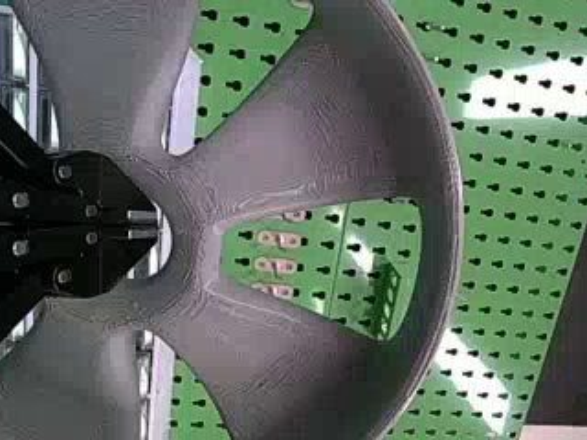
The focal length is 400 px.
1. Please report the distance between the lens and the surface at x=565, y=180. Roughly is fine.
74 cm
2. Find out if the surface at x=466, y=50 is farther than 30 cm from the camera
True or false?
true
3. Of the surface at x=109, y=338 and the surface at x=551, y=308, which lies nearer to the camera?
the surface at x=109, y=338
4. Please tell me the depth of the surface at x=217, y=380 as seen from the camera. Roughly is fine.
19 cm
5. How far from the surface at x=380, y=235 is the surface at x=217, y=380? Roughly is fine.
58 cm
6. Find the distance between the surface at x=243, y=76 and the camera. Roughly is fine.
65 cm
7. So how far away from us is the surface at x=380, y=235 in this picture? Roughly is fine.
73 cm
